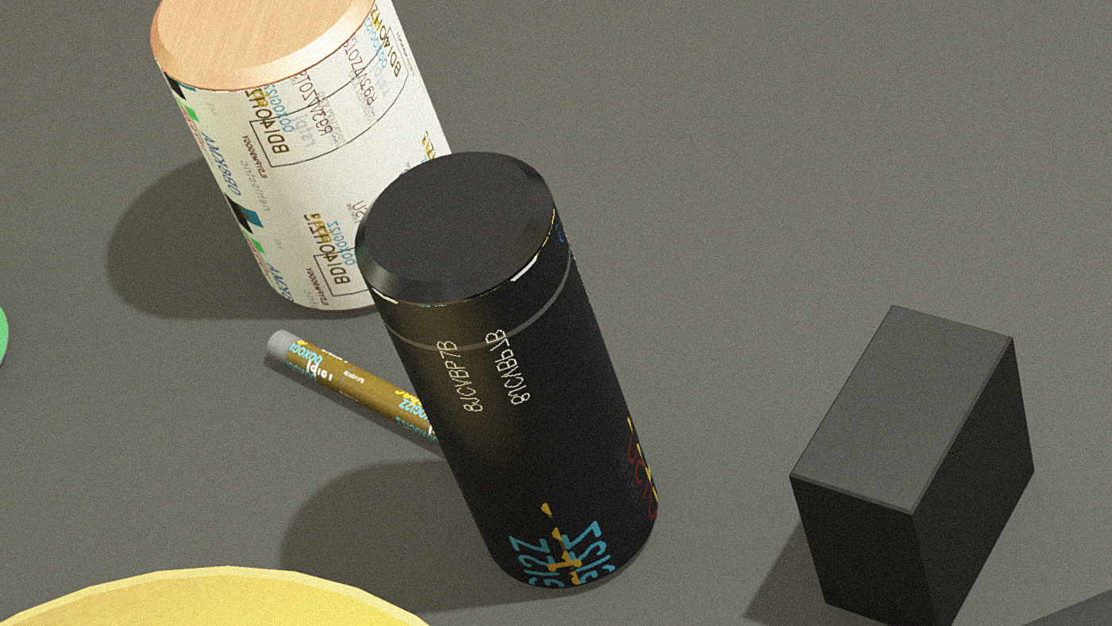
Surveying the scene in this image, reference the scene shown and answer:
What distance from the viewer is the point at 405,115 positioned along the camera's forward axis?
2.417 feet

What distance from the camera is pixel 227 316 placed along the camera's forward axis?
2.594 feet

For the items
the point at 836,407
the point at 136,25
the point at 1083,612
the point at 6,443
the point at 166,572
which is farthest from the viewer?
the point at 136,25

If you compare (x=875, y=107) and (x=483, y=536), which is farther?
(x=875, y=107)

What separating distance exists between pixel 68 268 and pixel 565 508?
25.8 centimetres

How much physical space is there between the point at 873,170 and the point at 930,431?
17.1cm

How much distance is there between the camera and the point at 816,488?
610 mm

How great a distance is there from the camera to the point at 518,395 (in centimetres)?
61.3

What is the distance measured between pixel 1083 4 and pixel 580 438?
0.876 feet

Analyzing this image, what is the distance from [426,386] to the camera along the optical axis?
619 mm

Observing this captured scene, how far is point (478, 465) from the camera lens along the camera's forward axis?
25.12 inches

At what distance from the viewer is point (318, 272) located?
0.760 m

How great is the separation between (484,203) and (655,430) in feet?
0.452

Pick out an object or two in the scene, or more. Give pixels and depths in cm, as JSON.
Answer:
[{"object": "pen", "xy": [350, 382], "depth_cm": 74.3}, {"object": "can", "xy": [299, 125], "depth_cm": 71.1}]

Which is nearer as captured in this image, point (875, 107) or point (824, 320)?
point (824, 320)

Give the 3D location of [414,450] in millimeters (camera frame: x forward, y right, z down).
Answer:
(731, -44, 43)

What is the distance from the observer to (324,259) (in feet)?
2.474

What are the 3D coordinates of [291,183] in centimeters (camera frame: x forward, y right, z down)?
(72.9, -8.2, -4.0)
